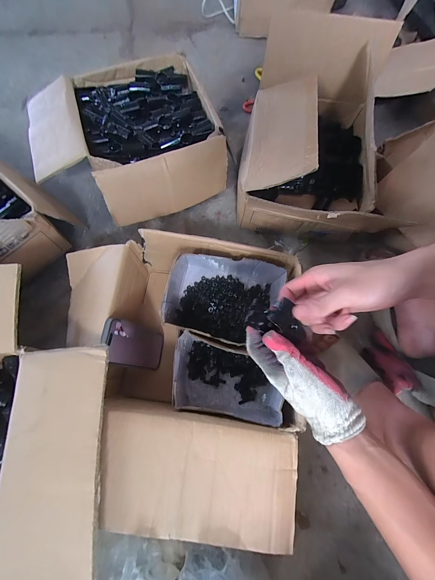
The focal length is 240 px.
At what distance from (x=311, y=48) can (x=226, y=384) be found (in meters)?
0.746

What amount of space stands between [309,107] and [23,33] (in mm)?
1053

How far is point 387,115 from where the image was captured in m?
0.784

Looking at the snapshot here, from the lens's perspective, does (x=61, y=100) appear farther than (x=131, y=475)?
Yes

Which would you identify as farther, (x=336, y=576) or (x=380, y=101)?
(x=380, y=101)

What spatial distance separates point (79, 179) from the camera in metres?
0.654

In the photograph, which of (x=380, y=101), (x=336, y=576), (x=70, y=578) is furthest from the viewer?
(x=380, y=101)

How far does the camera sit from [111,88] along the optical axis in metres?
0.617

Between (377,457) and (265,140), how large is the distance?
0.582 m

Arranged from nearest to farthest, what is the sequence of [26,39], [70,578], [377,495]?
[377,495] → [70,578] → [26,39]

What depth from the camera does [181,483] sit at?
0.321 metres

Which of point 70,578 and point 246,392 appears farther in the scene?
point 246,392

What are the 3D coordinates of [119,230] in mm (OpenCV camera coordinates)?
(-246, -149, 610)

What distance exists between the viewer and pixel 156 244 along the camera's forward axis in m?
0.480

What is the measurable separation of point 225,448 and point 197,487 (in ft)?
0.191

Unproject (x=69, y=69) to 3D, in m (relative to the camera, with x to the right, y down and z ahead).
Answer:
(-0.516, -0.772, 0.851)

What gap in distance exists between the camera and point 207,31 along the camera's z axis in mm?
954

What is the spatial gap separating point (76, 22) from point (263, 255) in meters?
1.300

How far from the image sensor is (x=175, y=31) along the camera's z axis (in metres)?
0.930

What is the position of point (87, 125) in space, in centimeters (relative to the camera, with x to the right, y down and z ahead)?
(-31.3, -39.6, 58.6)

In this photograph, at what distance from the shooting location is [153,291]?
0.548 metres

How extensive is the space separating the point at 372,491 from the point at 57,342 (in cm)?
57.8

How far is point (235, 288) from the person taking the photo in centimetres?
52.7
